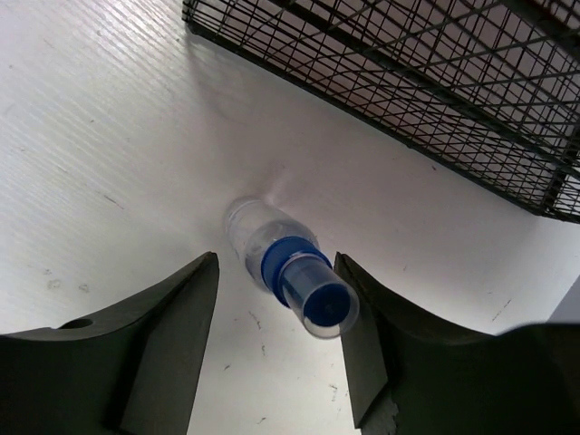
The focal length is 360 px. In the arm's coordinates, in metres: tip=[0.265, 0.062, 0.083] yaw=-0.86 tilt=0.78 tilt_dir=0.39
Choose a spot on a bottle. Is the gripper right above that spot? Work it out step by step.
Bottle: at (276, 248)
Where the gripper would land: (275, 262)
Gap right in the picture ≈ -0.006 m
Gap up in the picture ≈ 0.012 m
Picture right, in the arm's axes = (cos(yaw), sin(yaw)) = (cos(-0.86), sin(-0.86)) = (0.652, -0.758)
Picture up, in the arm's axes = (-sin(yaw), cos(yaw)) = (0.758, 0.652)
Move = gap right × picture right + gap up × picture up = -0.006 × (0.652, -0.758) + 0.012 × (0.758, 0.652) = (0.005, 0.012) m
Goal = tip + move = (0.265, 0.062) + (0.005, 0.012) = (0.270, 0.074) m
Length of the move = √(0.005² + 0.012²) = 0.013 m
Lined up (within 0.02 m)? 0.013 < 0.02, so yes
